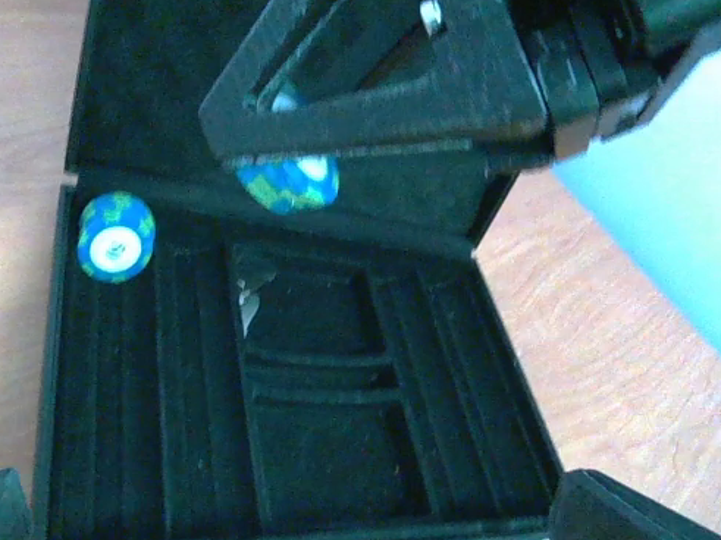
Query: How far forward must the end effector still travel before its fingertips come level with the case at (357, 429)?
Result: In the gripper's forward direction, the gap from the tips to the case at (357, 429) measures 19.9 centimetres.
Query: Where's the case at (357, 429) relative to the claw, left or right?
Result: In this image, the case at (357, 429) sits on the gripper's right.
Query: How far should you strafe to line up with the blue chip at (116, 228)?
Result: Centering the tool tip on the blue chip at (116, 228) calls for a sideways translation of 9.1 centimetres left.
Query: Along the gripper's forward direction, how far do the fingertips have left to the blue chip at (116, 228)?
Result: The remaining forward travel before the fingers are even with the blue chip at (116, 228) is 21.9 centimetres.
